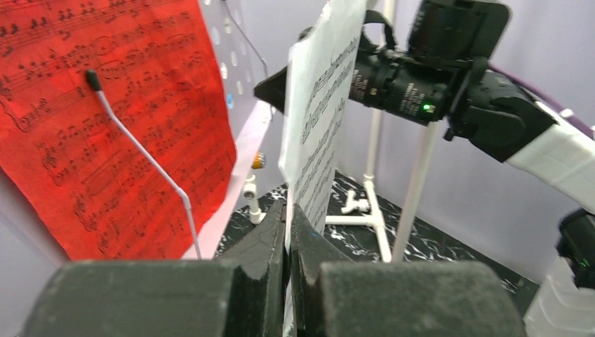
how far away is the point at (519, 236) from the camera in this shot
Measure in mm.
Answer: 747 mm.
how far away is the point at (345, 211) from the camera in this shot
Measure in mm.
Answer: 944 mm.
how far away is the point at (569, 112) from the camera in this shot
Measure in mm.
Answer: 305 mm.
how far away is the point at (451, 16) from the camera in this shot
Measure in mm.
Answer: 244 mm.
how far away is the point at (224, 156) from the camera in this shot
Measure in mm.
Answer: 348 mm.
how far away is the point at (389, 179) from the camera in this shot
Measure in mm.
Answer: 1008 mm.
